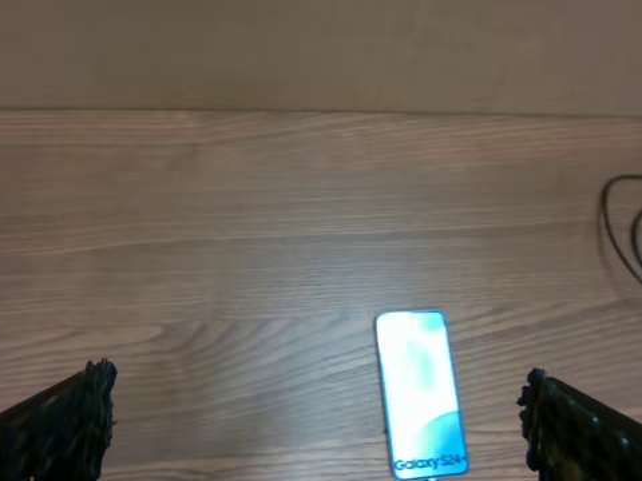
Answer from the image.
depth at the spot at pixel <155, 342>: 42.3 cm.
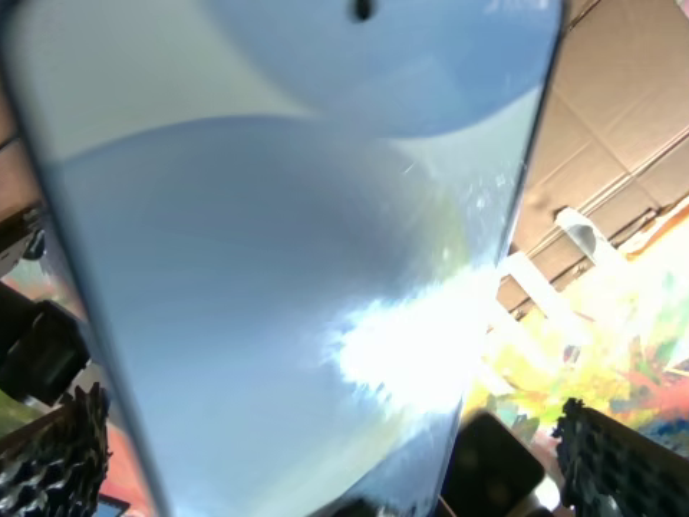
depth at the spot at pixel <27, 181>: 48.1 cm.
